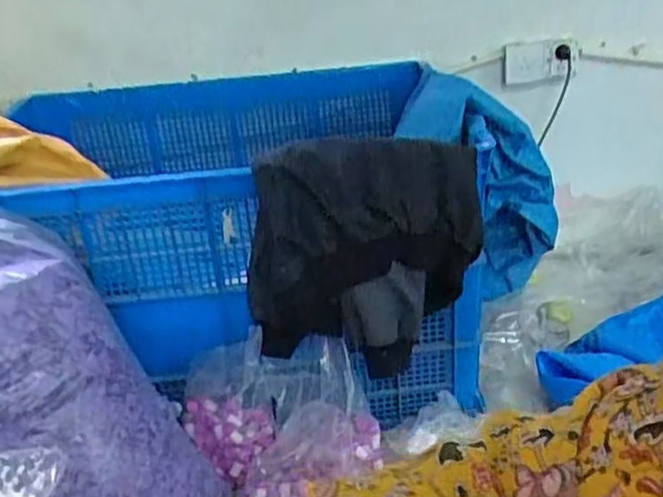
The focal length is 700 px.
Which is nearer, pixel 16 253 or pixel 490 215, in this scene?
pixel 16 253

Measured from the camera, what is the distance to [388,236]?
1030 millimetres

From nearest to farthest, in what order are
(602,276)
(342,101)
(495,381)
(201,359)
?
(201,359)
(495,381)
(342,101)
(602,276)

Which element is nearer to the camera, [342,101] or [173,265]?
[173,265]

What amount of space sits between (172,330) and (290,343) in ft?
0.629

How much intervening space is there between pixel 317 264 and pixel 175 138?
59.5 cm

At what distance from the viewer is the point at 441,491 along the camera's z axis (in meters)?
0.315

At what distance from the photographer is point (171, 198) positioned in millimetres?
1051

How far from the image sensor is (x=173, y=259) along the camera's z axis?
110.2cm

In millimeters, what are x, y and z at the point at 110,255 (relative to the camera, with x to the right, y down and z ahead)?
(-339, 11, 1080)

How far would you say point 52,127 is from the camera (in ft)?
4.885

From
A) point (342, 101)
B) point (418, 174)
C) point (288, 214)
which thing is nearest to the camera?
point (288, 214)

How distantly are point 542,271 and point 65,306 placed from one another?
1125 millimetres

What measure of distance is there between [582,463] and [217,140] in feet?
4.197

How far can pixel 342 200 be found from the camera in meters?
0.960

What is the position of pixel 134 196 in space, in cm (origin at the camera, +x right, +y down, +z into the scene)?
(-28.9, -7.6, 103.5)

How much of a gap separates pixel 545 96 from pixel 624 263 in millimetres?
480

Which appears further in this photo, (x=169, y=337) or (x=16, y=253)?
(x=169, y=337)

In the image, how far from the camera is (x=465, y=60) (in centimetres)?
155.0

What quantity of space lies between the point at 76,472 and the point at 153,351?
258 mm

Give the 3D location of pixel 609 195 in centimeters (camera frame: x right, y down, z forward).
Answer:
(69.2, -13.3, 170.8)

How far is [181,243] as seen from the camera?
1.090 meters

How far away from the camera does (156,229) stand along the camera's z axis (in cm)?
107.2
